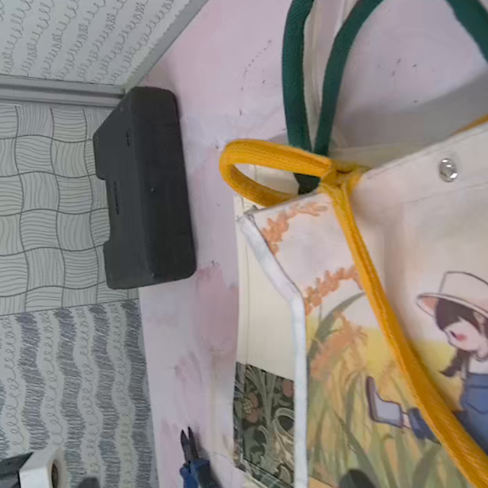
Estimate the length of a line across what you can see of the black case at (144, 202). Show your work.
True span ≈ 22.4 cm
Edge pixels: (133, 90), (152, 284)
Span in pixels = √((152 − 133)² + (284 − 90)²) = 195 px
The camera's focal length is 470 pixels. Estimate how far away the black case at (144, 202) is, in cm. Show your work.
Distance from the camera = focal length × true span ÷ span in pixels = 470 × 22.4 ÷ 195 = 54.0 cm
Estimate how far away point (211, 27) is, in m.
0.535
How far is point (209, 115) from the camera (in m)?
0.545
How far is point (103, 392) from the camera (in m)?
0.763
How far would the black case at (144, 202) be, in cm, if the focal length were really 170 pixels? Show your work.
Distance from the camera = focal length × true span ÷ span in pixels = 170 × 22.4 ÷ 195 = 19.5 cm
